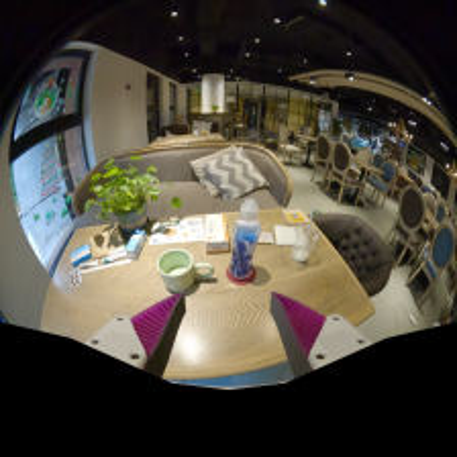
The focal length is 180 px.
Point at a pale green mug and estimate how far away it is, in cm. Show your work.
Pixel: (176, 268)
Opposite edges: (175, 249), (193, 284)
Size in the image = √((193 - 175)² + (284 - 249)²) = 39 px
Actual size ≈ 11.2 cm
Depth = focal length × actual size / size in the image = 180 × 11.2 / 39 = 51.7 cm
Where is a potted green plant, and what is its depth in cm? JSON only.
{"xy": [125, 194], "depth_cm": 53.8}
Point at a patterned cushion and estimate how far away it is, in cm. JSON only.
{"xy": [231, 174], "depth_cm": 135.3}
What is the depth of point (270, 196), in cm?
139.1
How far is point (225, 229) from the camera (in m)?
0.621
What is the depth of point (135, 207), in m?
0.583
